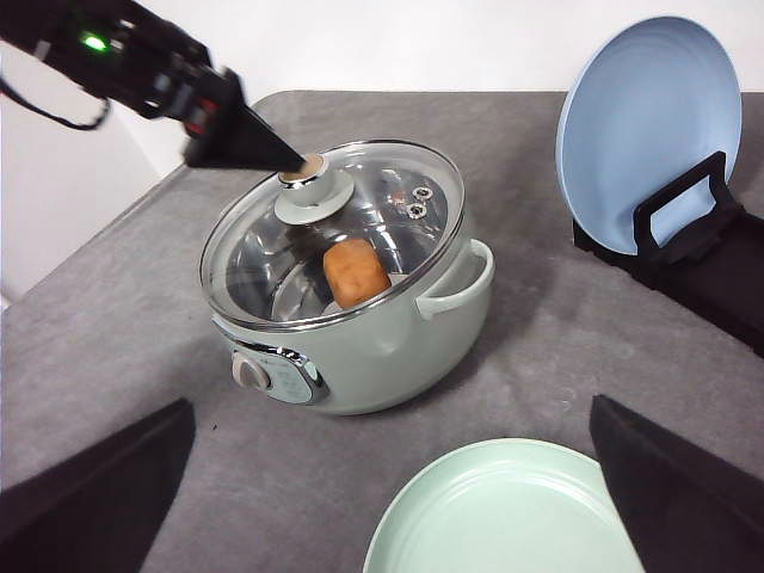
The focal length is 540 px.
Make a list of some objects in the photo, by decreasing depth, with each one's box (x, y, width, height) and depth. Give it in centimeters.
- blue plate: [556, 17, 185, 237]; 48.8 cm
- black dish rack: [573, 152, 191, 205]; 48.0 cm
- orange food block: [324, 239, 66, 70]; 47.2 cm
- light green plate: [364, 438, 279, 135]; 38.6 cm

